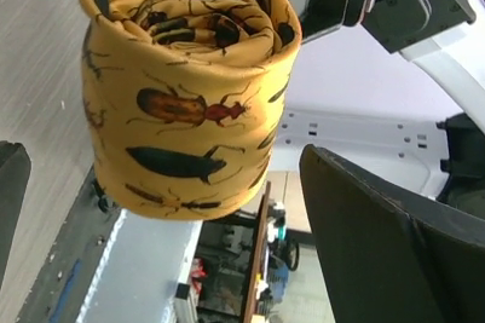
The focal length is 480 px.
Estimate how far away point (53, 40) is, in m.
0.391
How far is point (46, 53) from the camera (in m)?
0.383
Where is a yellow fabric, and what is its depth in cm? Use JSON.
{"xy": [149, 79], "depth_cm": 11.5}
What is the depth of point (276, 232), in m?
3.445
